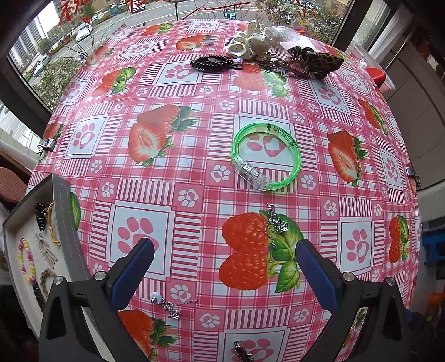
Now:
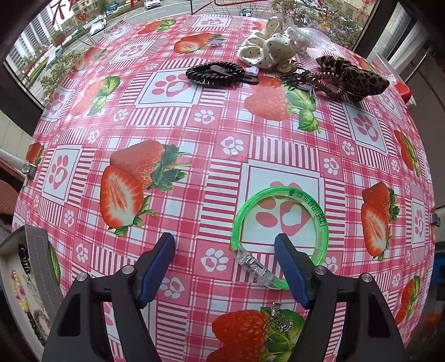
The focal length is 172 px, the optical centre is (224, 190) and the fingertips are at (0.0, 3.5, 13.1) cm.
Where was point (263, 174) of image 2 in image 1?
[249, 120]
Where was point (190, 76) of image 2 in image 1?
[193, 65]
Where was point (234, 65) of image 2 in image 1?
[224, 57]
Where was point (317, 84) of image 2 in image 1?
[287, 67]
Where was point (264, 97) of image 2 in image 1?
[247, 77]
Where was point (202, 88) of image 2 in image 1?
[202, 73]
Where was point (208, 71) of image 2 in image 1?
[206, 61]
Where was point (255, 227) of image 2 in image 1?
[247, 150]
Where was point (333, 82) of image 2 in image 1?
[300, 65]
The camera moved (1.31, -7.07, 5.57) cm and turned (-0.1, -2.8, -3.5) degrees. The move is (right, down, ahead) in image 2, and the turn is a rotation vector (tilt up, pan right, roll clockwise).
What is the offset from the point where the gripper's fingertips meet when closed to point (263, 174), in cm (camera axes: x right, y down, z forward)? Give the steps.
Same point in image 1: (249, 120)
Lens distortion: too large to triangulate
Depth by eye ≈ 14.0 cm
Right of the camera = (x - centre x) * depth / focal length = (263 - 224) * 14.0 / 172 = 3.2 cm
Down from the camera = (y - centre y) * depth / focal length = (174 - 190) * 14.0 / 172 = -1.3 cm
Offset = (right, down, depth) - fingertips = (3.2, -1.3, 14.0) - (0.0, 3.5, 13.1) = (3.2, -4.8, 0.9) cm
Between the fingers? no
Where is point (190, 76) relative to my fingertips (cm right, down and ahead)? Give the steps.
Same point in image 1: (193, 65)
Lens distortion: noticeable, but triangulation still works here
Without the rotation = (193, 65) rotated by (0.1, 2.8, 3.5) degrees = (209, 64)
Parallax in x = 209 - 190 = 19 px
Pixels from centre = 209 - 224 = -15 px
Depth = (focal length * move right - pixels from centre * move ahead) / parallax = (172 * 1.31 - (-15) * 5.57) / 19 = (225.32 - (-83.55)) / 19 = 308.87 / 19 = 16.3 cm
Right of the camera ≈ -3.9 cm
Down from the camera ≈ -13.0 cm
Offset = (right, down, depth) - fingertips = (-3.9, -13.0, 16.3) - (0.0, 3.5, 13.1) = (-3.9, -16.5, 3.2) cm
Between the fingers? no
